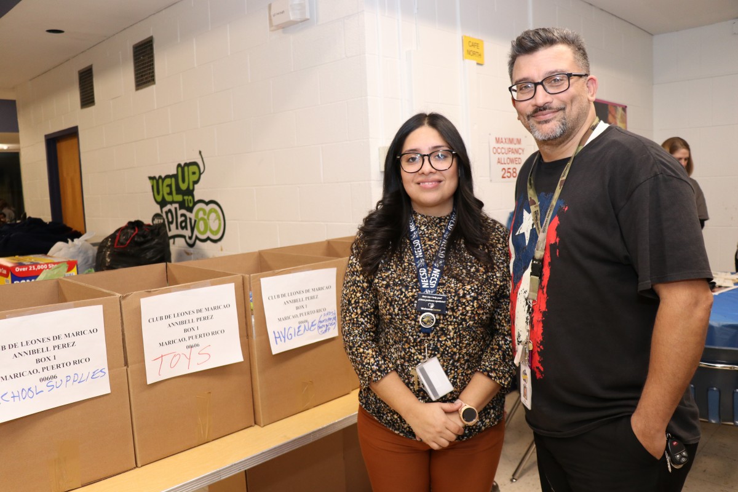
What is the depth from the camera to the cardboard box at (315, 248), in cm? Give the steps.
Edge pixels: (265, 250), (351, 243)
Real size parallel to the image plane: about 36.6 cm
Size in the image = sqrt((351 - 265)^2 + (250 - 243)^2) = 86 px
Focal length: about 540 px
Distance = focal length * real size / size in the image = 540 * 36.6 / 86 = 229.8 cm
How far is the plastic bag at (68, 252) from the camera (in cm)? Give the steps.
Edge pixels: (46, 254), (96, 254)
Real size parallel to the image plane: about 35.3 cm
Size in the image = 96 - 46 = 50 px
Distance = focal length * real size / size in the image = 540 * 35.3 / 50 = 381.2 cm
